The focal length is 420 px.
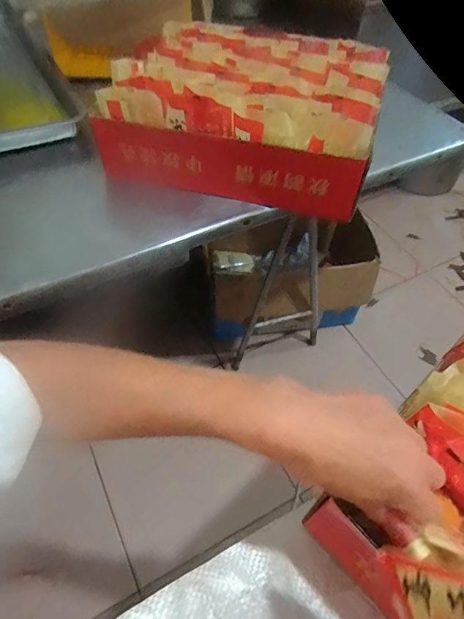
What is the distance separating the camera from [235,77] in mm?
626

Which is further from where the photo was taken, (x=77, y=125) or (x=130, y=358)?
(x=77, y=125)

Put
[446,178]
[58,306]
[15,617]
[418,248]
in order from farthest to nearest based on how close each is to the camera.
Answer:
1. [446,178]
2. [418,248]
3. [15,617]
4. [58,306]

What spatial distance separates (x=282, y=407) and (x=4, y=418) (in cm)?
15.4

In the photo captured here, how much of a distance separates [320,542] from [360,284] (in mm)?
854

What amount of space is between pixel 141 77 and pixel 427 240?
51.79 inches

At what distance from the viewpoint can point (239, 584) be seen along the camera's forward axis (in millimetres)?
344

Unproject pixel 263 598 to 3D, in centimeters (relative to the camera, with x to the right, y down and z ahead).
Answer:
(2.5, 23.5, 33.8)

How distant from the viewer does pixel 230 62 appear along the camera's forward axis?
666 millimetres

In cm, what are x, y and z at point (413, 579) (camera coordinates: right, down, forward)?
(9.0, 13.4, 20.5)

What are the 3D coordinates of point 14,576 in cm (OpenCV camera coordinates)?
(-45.1, 55.4, 86.0)

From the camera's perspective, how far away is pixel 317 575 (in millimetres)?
351

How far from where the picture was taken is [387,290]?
57.51 inches

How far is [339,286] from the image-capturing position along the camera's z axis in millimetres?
1131

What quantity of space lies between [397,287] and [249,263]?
532mm

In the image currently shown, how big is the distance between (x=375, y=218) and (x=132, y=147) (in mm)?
1265

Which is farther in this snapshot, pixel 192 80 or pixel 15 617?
pixel 15 617

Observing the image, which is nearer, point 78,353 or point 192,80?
point 78,353

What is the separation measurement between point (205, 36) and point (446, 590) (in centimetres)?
82.0

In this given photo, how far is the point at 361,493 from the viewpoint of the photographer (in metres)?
0.244

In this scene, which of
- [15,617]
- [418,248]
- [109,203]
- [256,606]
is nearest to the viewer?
[256,606]

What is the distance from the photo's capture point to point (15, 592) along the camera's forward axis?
2.815 feet

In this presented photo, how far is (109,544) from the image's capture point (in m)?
0.929
